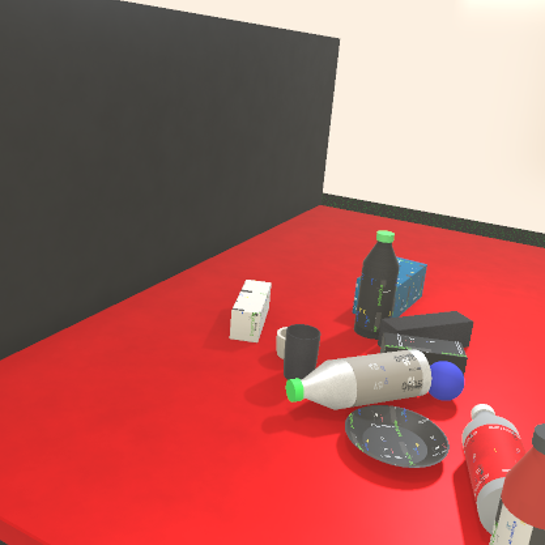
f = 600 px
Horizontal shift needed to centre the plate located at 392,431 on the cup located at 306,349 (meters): 0.195 m
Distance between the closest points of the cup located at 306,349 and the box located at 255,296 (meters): 0.091 m
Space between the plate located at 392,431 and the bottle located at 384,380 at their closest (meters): 0.008 m
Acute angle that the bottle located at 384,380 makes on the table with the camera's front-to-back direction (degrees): 64 degrees
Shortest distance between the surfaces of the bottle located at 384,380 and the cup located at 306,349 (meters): 0.027 m
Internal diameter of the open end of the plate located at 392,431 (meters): 0.126 m
